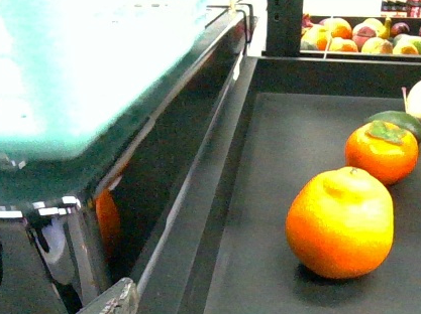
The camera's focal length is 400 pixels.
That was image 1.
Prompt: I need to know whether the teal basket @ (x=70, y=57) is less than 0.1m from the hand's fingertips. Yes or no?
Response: No

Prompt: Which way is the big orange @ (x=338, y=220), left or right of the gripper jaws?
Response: Going by the photo, right.

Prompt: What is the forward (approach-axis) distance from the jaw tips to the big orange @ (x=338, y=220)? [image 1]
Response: Around 0.190m forward.

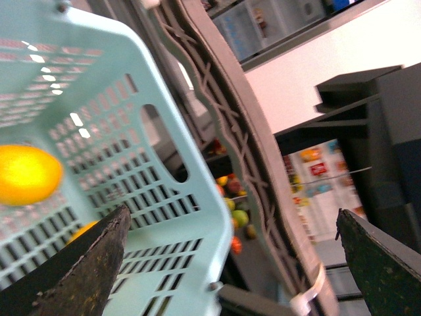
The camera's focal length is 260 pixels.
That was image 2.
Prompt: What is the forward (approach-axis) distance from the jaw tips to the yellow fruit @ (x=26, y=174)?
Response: Close to 0.156m.

